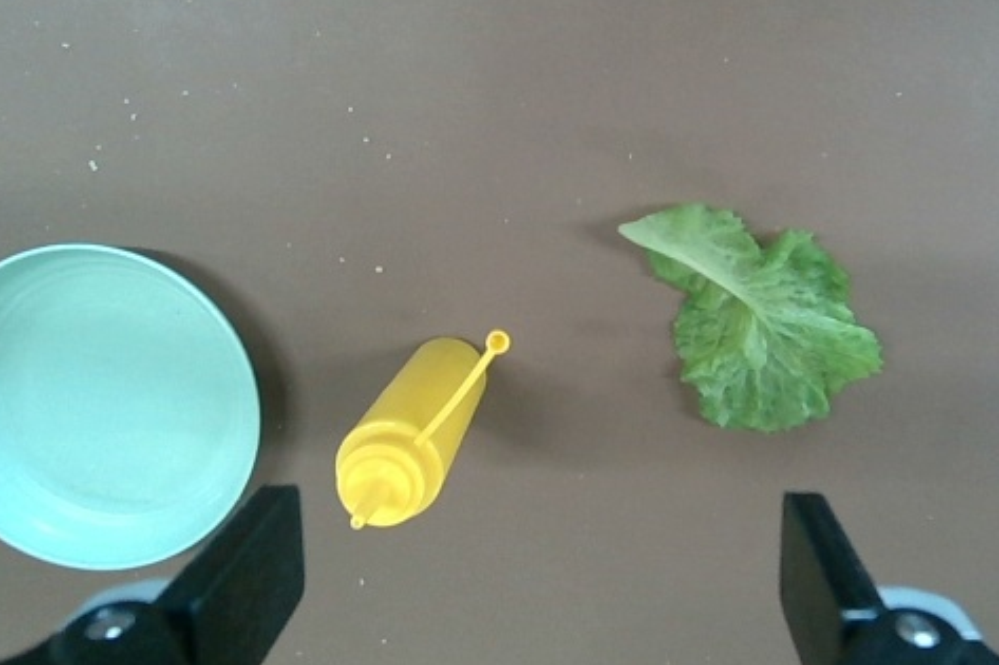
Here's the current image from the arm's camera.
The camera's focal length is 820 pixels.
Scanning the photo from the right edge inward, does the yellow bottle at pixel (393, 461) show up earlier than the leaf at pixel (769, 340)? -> No.
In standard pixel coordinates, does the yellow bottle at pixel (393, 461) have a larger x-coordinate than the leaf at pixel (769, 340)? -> No.
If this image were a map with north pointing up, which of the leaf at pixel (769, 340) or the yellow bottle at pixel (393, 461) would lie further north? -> The leaf.
